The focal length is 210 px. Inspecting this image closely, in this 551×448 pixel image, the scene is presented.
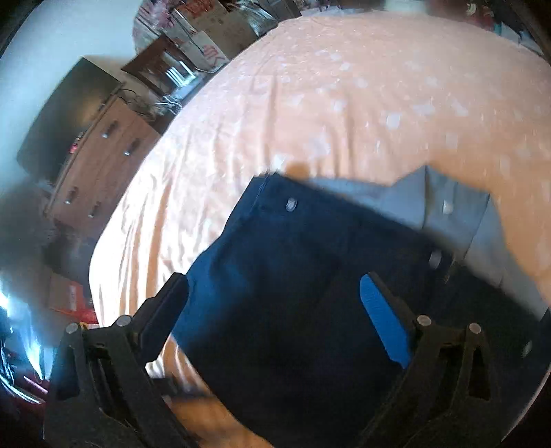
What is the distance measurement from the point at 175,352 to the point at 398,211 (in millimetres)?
352

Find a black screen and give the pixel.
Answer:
(65, 114)

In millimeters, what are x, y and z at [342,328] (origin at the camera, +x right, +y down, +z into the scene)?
(62, 98, 169)

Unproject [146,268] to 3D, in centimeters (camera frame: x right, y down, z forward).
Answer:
(-24.7, 9.3, 35.1)

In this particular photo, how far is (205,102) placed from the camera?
0.554m

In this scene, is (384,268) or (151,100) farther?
(151,100)

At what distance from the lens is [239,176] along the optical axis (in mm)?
352

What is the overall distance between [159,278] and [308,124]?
1.231ft

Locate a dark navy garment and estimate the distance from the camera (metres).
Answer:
(310, 293), 0.195 metres

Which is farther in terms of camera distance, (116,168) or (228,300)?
(116,168)

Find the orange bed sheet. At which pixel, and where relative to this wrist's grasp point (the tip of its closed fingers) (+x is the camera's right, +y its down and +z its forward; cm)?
(310, 103), offset (6.9, -26.4, 23.3)

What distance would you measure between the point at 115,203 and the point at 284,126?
109.8 centimetres

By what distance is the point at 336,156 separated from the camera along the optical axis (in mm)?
284

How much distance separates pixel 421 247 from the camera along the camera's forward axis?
0.164 m

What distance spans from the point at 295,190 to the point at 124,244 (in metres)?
0.435

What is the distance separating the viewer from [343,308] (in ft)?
0.580

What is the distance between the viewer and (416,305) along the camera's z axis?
143 mm

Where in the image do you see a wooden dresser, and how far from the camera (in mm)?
(103, 161), 837 mm

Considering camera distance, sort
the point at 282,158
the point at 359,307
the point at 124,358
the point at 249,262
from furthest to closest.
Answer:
the point at 282,158, the point at 249,262, the point at 359,307, the point at 124,358

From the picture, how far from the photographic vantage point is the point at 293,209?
240mm

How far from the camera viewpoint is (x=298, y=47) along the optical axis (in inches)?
20.04
